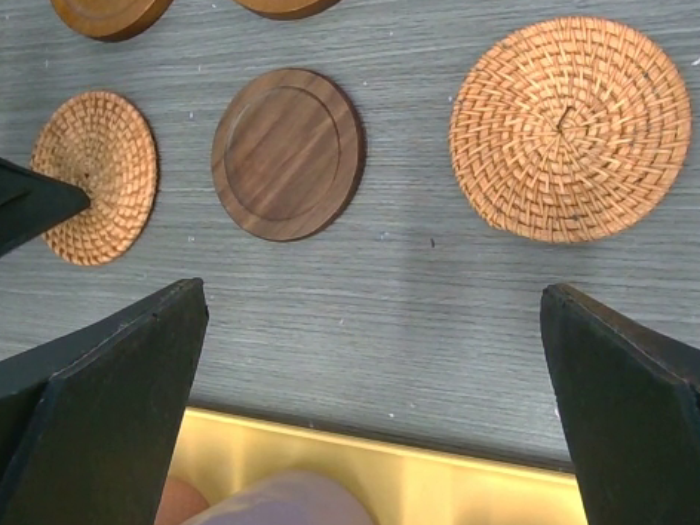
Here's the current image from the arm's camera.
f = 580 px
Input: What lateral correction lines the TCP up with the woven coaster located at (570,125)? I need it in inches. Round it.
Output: 3 to the right
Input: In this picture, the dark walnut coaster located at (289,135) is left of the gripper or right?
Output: left
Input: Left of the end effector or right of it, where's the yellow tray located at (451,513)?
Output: right
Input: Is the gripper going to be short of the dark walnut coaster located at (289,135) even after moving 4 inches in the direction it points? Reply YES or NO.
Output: YES
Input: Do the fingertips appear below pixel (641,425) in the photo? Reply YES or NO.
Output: NO
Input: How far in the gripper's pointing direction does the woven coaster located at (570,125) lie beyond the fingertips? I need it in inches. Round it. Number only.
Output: 4
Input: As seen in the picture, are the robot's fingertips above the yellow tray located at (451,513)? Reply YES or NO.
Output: YES
